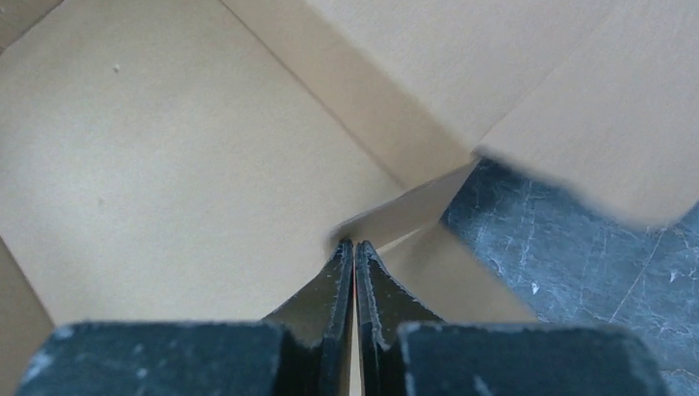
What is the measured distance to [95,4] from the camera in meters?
0.258

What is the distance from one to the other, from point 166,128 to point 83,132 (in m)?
0.052

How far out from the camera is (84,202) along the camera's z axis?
0.748 feet

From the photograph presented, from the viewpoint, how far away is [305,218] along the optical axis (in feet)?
0.670

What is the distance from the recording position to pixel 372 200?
20.1 cm

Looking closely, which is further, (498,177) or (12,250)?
(12,250)

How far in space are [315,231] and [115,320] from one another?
111mm

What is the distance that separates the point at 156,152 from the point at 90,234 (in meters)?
0.056

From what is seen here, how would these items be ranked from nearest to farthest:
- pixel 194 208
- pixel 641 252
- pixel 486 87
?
pixel 486 87 < pixel 641 252 < pixel 194 208

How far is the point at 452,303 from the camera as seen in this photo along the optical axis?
7.29 inches

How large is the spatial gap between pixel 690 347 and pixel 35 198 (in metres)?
0.329

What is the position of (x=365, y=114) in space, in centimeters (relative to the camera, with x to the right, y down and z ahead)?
(0.7, -3.8, 19.0)

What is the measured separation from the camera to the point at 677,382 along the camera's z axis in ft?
0.542

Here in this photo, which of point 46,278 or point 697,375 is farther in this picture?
point 46,278

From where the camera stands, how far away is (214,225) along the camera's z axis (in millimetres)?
211

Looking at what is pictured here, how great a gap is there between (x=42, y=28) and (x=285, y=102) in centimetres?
17.0

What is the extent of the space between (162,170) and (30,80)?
11.2 cm

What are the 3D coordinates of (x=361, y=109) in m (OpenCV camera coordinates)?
(0.006, -0.040, 0.191)

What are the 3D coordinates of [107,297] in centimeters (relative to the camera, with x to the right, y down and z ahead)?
(-12.4, 5.1, 21.3)

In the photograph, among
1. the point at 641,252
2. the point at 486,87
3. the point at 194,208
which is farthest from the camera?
the point at 194,208

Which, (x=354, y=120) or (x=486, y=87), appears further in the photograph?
(x=354, y=120)

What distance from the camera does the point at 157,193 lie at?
0.726 ft

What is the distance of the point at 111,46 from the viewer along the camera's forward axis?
0.248 metres
